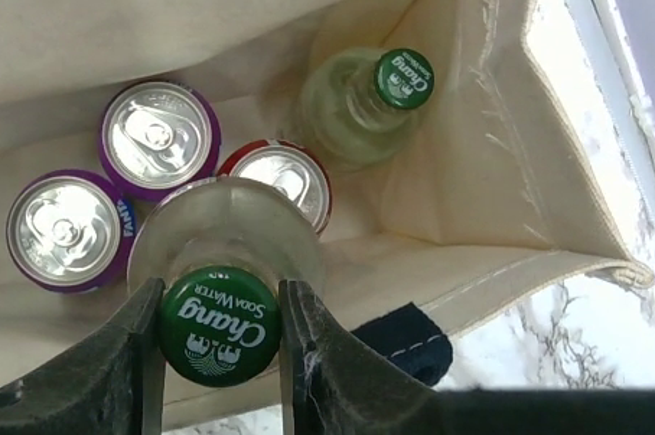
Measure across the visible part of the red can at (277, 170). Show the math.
Physical size: about 5.4 cm
Opposite edges: (242, 148), (331, 204)
Apparent size = sqrt((331 - 242)^2 + (204 - 148)^2) = 105 px
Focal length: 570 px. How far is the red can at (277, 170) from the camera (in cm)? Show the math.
Distance = focal length * physical size / apparent size = 570 * 5.4 / 105 = 29.3 cm
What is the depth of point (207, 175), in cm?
29.2
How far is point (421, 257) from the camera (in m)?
0.282
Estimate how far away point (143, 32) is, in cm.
23.6
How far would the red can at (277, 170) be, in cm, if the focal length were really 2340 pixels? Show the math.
Distance = focal length * physical size / apparent size = 2340 * 5.4 / 105 = 120.3 cm
